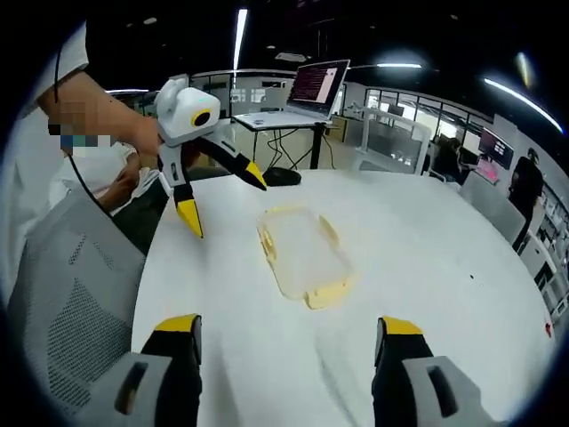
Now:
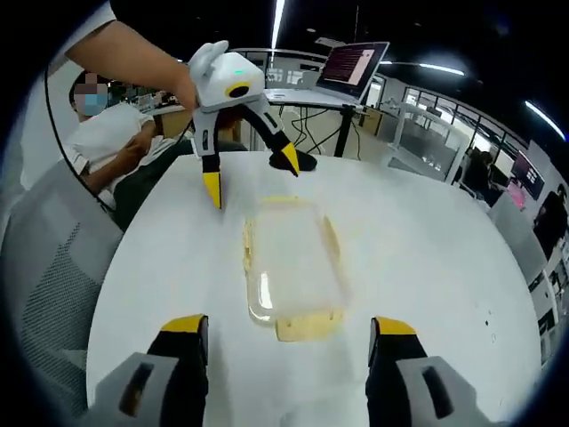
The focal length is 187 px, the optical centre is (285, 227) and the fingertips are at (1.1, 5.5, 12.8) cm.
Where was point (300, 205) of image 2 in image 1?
[297, 210]
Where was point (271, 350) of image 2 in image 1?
[303, 316]
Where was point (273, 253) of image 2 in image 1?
[287, 247]
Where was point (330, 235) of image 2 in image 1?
[327, 228]
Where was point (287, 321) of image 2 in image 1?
[314, 291]
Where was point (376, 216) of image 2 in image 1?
[359, 211]
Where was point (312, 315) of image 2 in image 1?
[329, 285]
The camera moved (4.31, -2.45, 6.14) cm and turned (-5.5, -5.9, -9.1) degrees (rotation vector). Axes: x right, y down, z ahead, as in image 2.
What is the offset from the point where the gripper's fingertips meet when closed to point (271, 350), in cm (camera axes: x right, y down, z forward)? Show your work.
Match in image 1: (303, 316)
Lens distortion: too large to triangulate
Depth by eye ≈ 14.5 cm
Right of the camera ≈ -1.3 cm
Down from the camera ≈ 11.4 cm
Offset = (right, down, depth) - fingertips = (-1.3, 11.4, 14.5) - (1.1, 5.5, 12.8) = (-2.4, 5.9, 1.7) cm
Between the fingers? no
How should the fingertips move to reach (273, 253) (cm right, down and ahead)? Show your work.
Match in image 1: (287, 247)
Lens distortion: small
Corrected for the turn = (287, 247) rotated by (5.5, 5.9, 9.1) degrees = (304, 231)
Parallax in x = 304 - 273 = 31 px
Pixels from centre = 304 - 285 = 19 px
Depth = (focal length · move right - pixels from centre · move ahead) / parallax = (187 · 4.31 - 19 · 6.14) / 31 = (805.97 - 116.66) / 31 = 689.31 / 31 = 22.2 cm
Right of the camera = (x - centre x) · depth / focal length = (273 - 285) · 22.2 / 187 = -1.4 cm
Down from the camera = (y - centre y) · depth / focal length = (253 - 227) · 22.2 / 187 = 3.1 cm
Offset = (right, down, depth) - fingertips = (-1.4, 3.1, 22.2) - (1.1, 5.5, 12.8) = (-2.5, -2.4, 9.4) cm
Between the fingers? no
